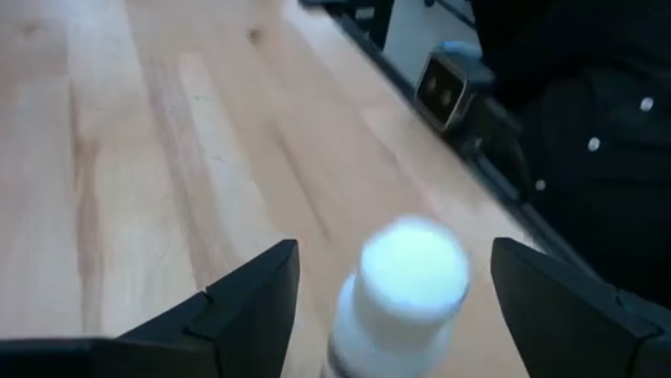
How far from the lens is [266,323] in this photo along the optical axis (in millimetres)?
80

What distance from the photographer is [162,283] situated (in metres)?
0.200

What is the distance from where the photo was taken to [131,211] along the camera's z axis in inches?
8.89

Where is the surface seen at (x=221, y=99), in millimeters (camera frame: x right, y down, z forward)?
(-84, -66, 303)

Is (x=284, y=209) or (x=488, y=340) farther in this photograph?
(x=284, y=209)

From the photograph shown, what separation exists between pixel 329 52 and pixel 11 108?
9.40 inches

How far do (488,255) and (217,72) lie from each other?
24.5 centimetres

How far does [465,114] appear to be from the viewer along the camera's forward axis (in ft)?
0.921

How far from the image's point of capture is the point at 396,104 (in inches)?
12.84

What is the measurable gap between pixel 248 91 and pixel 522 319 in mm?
272

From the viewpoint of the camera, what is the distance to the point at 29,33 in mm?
333

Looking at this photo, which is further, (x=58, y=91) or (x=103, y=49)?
(x=103, y=49)

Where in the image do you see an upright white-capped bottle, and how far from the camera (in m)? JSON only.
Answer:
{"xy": [398, 297], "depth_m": 0.094}

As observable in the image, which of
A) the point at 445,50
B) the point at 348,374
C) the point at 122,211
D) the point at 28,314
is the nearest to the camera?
the point at 348,374

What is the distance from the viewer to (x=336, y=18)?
424 mm

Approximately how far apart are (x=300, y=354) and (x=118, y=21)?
334 mm

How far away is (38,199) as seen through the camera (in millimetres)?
224

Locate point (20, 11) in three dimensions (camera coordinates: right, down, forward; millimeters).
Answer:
(-268, -151, 354)
